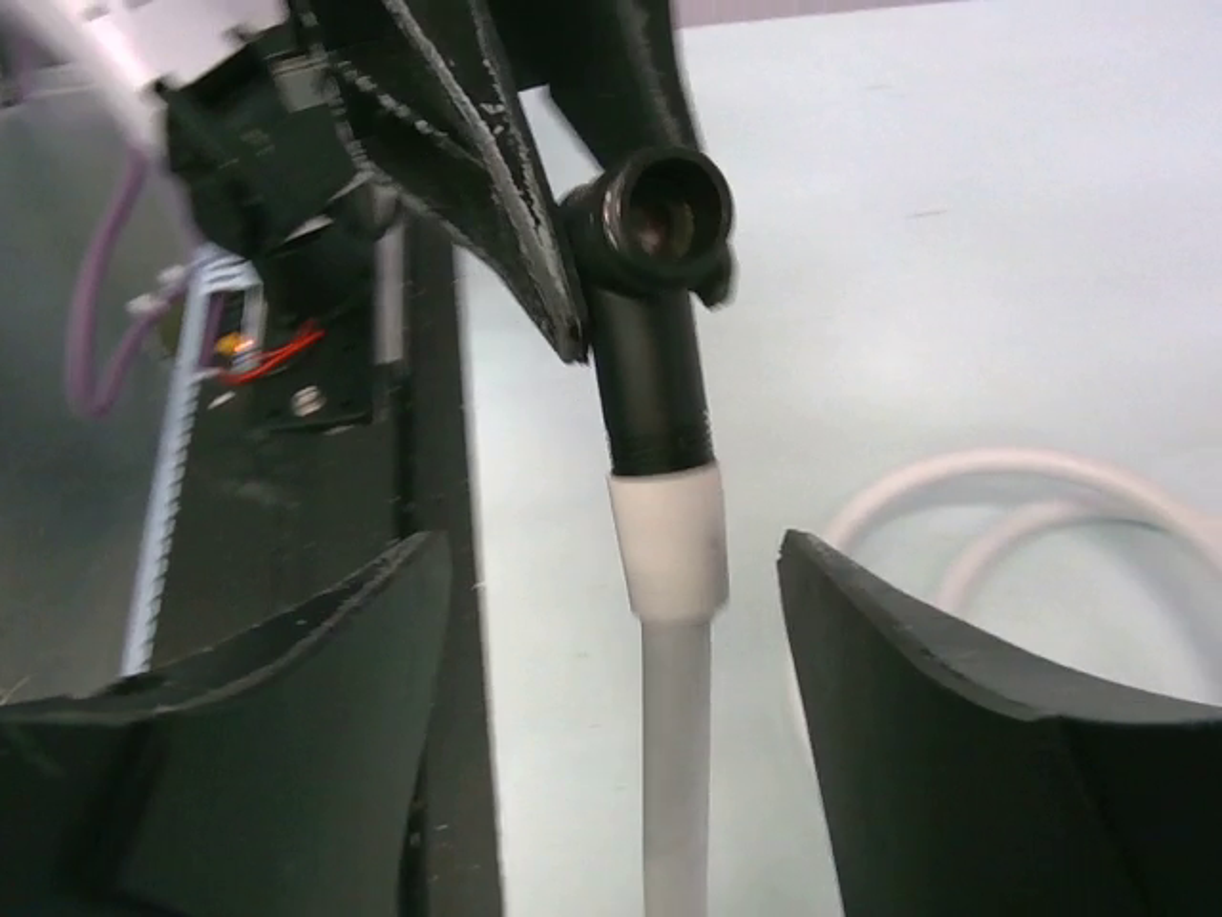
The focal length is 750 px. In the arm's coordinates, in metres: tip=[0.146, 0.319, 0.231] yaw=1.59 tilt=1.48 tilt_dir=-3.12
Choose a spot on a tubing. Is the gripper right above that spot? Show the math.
Tubing: pixel (673, 767)
Where the gripper would land: (613, 548)
Gap right in the picture ≈ 0.011 m
Gap up in the picture ≈ -0.036 m
Picture right, in the arm's axes = (cos(yaw), sin(yaw)) = (cos(1.59), sin(1.59)) = (-0.019, 1.000)
Picture up, in the arm's axes = (-sin(yaw), cos(yaw)) = (-1.000, -0.019)
Move = gap right × picture right + gap up × picture up = 0.011 × (-0.019, 1.000) + (-0.036) × (-1.000, -0.019) = (0.036, 0.012) m
Goal = tip + move = (0.146, 0.319) + (0.036, 0.012) = (0.182, 0.331) m
Distance to move = √(0.036² + 0.012²) = 0.038 m
Lined up (within 0.02 m)? 0.038 ≥ 0.02, so no
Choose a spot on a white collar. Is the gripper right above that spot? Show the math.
White collar: pixel (669, 537)
Where the gripper would land: (613, 548)
Gap right in the picture ≈ 0.010 m
Gap up in the picture ≈ -0.003 m
Picture right, in the arm's axes = (cos(yaw), sin(yaw)) = (cos(1.59), sin(1.59)) = (-0.019, 1.000)
Picture up, in the arm's axes = (-sin(yaw), cos(yaw)) = (-1.000, -0.019)
Move = gap right × picture right + gap up × picture up = 0.010 × (-0.019, 1.000) + (-0.003) × (-1.000, -0.019) = (0.003, 0.010) m
Goal = tip + move = (0.146, 0.319) + (0.003, 0.010) = (0.149, 0.329) m
Distance to move = √(0.003² + 0.010²) = 0.010 m
Lined up (within 0.02 m)? 0.010 < 0.02, so yes
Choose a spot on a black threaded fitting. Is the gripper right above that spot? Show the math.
Black threaded fitting: pixel (659, 213)
Where the gripper would land: (613, 548)
Gap right in the picture ≈ 0.009 m
Gap up in the picture ≈ 0.037 m
Picture right, in the arm's axes = (cos(yaw), sin(yaw)) = (cos(1.59), sin(1.59)) = (-0.019, 1.000)
Picture up, in the arm's axes = (-sin(yaw), cos(yaw)) = (-1.000, -0.019)
Move = gap right × picture right + gap up × picture up = 0.009 × (-0.019, 1.000) + 0.037 × (-1.000, -0.019) = (-0.037, 0.008) m
Goal = tip + move = (0.146, 0.319) + (-0.037, 0.008) = (0.109, 0.327) m
Distance to move = √((-0.037)² + 0.008²) = 0.038 m
Lined up (within 0.02 m)? 0.038 ≥ 0.02, so no
